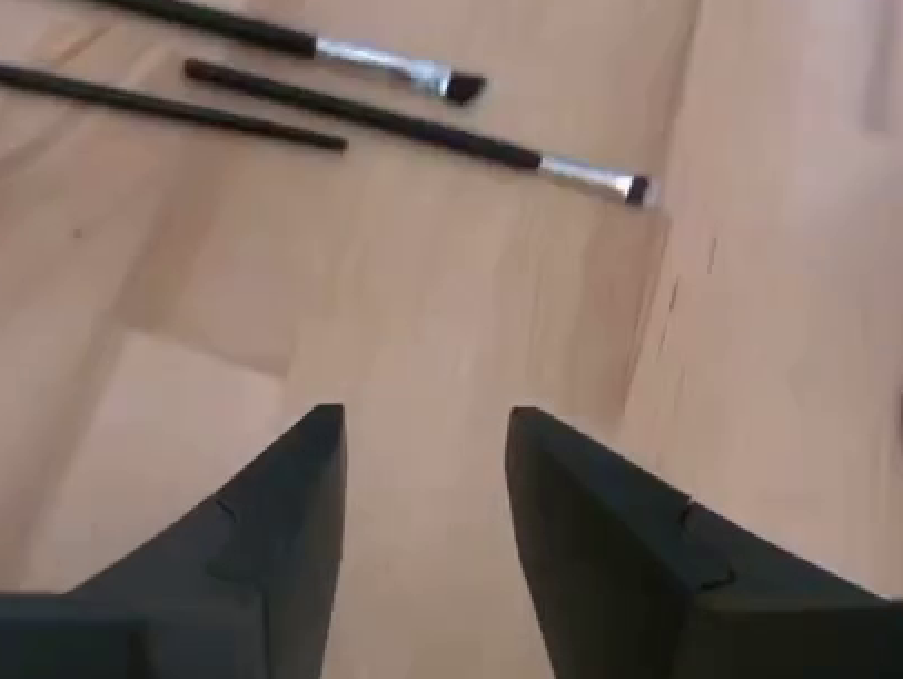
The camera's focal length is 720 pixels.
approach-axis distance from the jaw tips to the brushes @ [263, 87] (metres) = 0.117
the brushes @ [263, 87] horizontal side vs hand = left
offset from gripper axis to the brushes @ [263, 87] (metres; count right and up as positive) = (-0.040, 0.056)
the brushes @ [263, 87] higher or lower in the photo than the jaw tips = higher
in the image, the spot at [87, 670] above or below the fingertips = below
